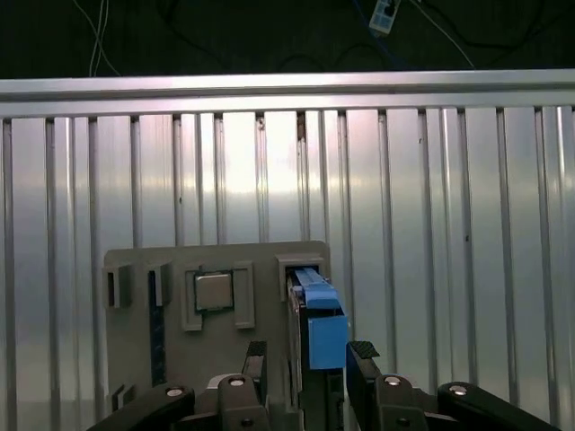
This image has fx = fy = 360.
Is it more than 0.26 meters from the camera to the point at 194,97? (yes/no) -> yes
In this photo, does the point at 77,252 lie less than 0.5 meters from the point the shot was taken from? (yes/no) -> yes
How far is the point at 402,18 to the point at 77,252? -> 1.278 meters
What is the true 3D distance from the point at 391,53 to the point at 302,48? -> 0.303 meters
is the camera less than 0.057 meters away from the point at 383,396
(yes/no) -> no
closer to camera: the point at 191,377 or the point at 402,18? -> the point at 191,377
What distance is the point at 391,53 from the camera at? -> 1.201 meters
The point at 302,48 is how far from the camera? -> 1.185 meters
